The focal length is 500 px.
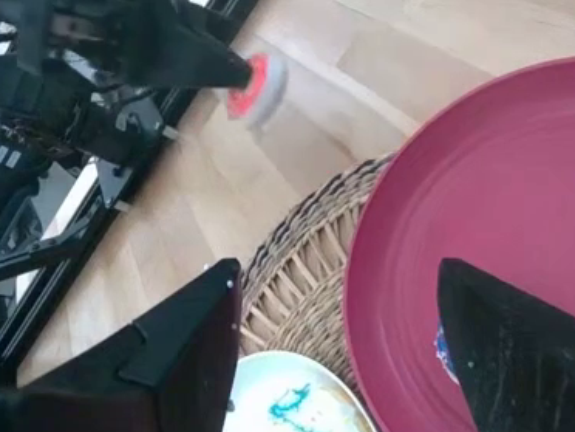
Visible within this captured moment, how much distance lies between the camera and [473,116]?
0.263 m

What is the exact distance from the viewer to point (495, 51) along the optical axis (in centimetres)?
29.7

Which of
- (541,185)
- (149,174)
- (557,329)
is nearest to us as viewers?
(557,329)

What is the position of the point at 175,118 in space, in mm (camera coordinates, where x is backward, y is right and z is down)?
(-580, -128, -112)

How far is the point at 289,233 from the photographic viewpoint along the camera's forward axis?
1.207 ft

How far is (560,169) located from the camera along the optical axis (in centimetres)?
23.4

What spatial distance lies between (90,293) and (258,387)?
0.351 meters

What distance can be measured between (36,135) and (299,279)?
35.5 cm

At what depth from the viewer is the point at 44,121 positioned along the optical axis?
1.668ft

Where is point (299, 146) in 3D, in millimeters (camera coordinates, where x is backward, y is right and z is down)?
(-405, 10, -56)

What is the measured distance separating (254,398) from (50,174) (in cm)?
223.4

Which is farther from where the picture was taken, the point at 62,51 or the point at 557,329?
the point at 62,51

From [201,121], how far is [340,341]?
32.2 centimetres

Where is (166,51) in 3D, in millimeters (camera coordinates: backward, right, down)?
(-311, -75, -101)

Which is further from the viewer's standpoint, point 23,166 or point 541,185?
point 23,166

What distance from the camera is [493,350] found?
82 mm

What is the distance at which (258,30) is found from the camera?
1.712 ft

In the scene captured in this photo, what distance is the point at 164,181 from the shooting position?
55.6cm

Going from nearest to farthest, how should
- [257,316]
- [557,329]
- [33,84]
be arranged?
[557,329] < [257,316] < [33,84]

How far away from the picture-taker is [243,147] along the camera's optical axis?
46.4 cm

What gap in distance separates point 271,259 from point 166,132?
26.3 cm

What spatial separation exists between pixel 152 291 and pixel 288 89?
0.232m

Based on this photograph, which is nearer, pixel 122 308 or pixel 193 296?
pixel 193 296
